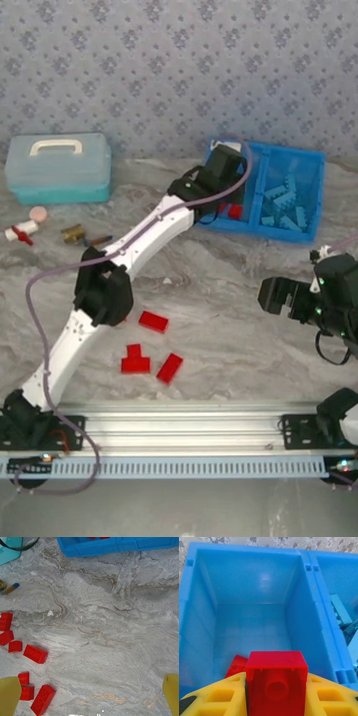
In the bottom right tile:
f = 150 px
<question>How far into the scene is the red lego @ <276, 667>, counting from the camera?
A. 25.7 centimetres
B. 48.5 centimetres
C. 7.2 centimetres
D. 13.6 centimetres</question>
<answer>C. 7.2 centimetres</answer>
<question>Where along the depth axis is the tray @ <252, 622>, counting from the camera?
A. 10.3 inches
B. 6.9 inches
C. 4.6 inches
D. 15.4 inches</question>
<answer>A. 10.3 inches</answer>
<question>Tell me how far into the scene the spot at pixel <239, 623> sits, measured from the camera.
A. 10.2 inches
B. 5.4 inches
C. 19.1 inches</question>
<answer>A. 10.2 inches</answer>
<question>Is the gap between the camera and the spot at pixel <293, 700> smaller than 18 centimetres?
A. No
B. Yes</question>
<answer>B. Yes</answer>
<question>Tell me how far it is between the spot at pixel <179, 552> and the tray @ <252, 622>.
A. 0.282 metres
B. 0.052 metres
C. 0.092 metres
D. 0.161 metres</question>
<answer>D. 0.161 metres</answer>
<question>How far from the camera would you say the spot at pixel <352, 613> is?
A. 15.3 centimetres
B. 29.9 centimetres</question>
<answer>B. 29.9 centimetres</answer>
